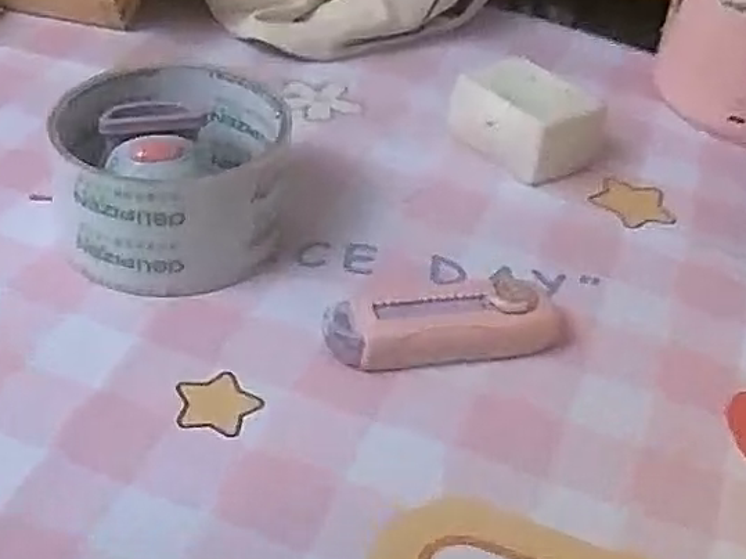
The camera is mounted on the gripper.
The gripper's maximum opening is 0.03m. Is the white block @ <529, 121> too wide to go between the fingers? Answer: Yes
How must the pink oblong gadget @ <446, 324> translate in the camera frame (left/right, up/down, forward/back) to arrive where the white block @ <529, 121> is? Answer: Right by 0.044m / up by 0.085m / forward by 0.068m
